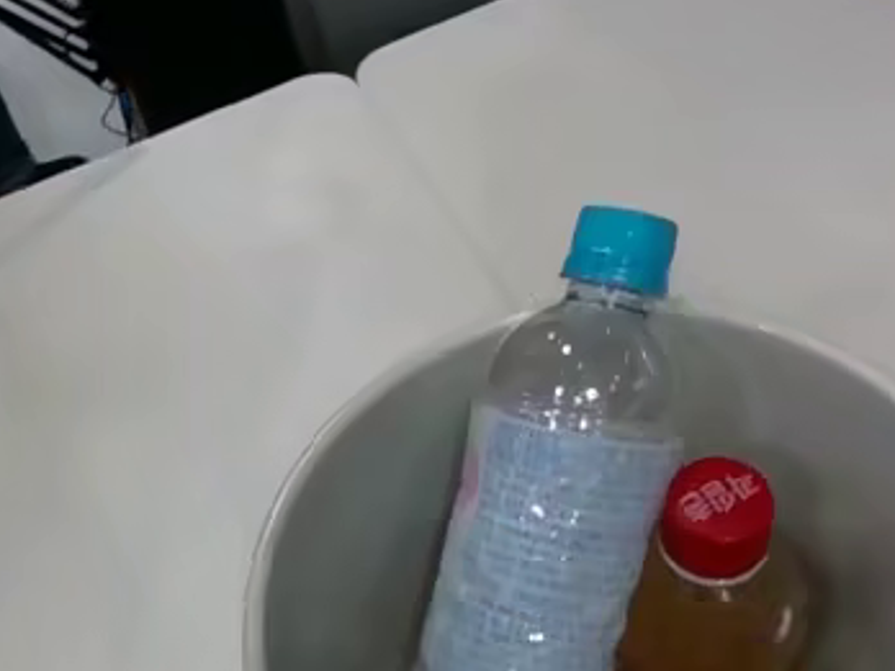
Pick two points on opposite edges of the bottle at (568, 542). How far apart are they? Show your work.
True size ≈ 5.8 cm
Edges: (453, 509), (640, 563)
Apparent size = √((640 - 453)² + (563 - 509)²) = 195 px
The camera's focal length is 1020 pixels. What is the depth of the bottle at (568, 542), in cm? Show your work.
Distance from the camera = focal length · true size / apparent size = 1020 · 5.8 / 195 = 30.3 cm
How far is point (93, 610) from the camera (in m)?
0.568
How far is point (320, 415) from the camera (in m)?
0.615
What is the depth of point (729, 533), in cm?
28.9
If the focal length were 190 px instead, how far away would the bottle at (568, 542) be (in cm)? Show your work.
Distance from the camera = focal length · true size / apparent size = 190 · 5.8 / 195 = 5.7 cm
